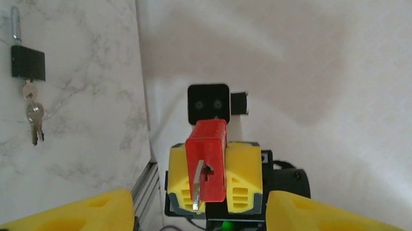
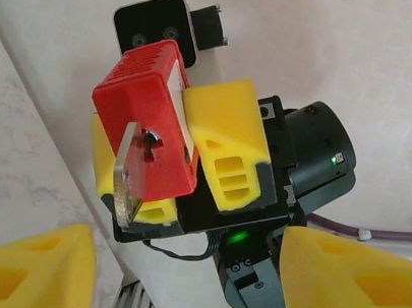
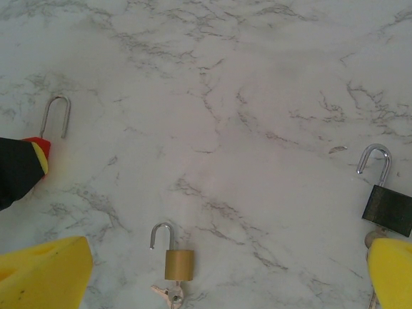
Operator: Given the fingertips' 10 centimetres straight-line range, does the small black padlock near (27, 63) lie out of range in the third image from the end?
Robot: Yes.
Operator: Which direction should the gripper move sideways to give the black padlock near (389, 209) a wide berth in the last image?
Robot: Left.
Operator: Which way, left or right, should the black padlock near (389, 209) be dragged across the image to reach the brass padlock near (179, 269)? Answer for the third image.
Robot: Left.
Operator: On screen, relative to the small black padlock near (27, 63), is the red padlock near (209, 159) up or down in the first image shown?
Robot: Down.
